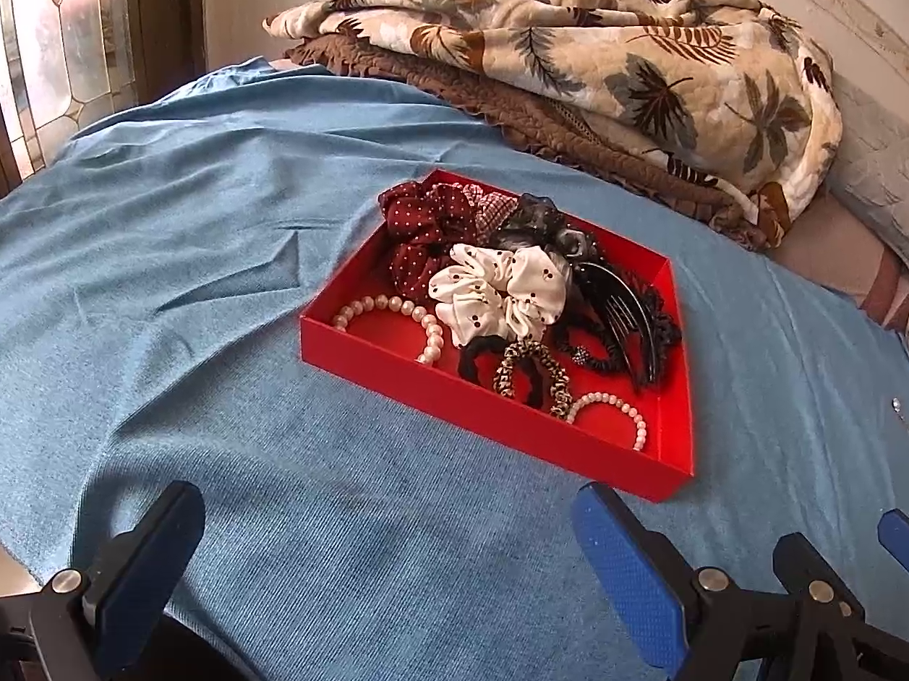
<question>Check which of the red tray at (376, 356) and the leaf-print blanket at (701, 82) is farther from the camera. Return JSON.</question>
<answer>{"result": "leaf-print blanket"}</answer>
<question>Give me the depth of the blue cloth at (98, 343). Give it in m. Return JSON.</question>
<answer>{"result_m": 0.247}</answer>
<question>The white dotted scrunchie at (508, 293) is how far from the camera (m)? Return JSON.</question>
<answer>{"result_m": 0.279}</answer>
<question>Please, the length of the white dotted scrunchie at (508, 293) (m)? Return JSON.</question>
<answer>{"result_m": 0.089}</answer>
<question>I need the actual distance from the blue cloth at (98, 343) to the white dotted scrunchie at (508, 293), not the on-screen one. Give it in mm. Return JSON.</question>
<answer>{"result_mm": 272}</answer>
